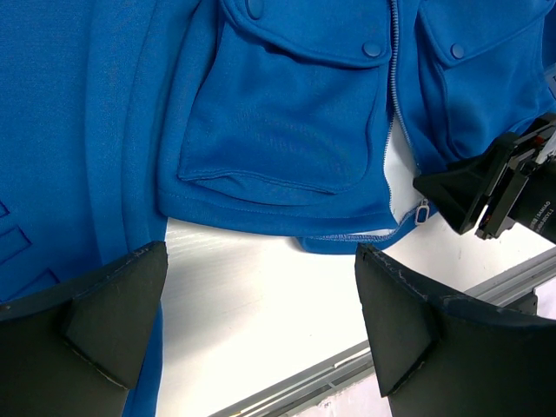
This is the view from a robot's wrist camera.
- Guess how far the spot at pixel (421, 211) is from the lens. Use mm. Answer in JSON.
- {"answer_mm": 383}
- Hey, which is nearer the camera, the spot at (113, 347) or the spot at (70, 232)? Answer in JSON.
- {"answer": "spot at (113, 347)"}
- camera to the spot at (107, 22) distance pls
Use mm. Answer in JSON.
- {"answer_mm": 180}
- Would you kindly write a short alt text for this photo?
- A robot's wrist camera looks down at a blue zip-up garment on a white surface, with black gripper parts in view.
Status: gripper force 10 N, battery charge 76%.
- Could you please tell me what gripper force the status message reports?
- The reported gripper force is 10 N.
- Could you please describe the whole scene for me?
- A blue garment with buttoned flap pockets and an open zipper lies on a white surface. Two black gripper fingers reach in from the bottom of the view, and another black gripper is near the zipper on the right. A metallic-looking strip runs along the edge of the surface.
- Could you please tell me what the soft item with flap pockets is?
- It is a blue jacket with a zipper down the front.
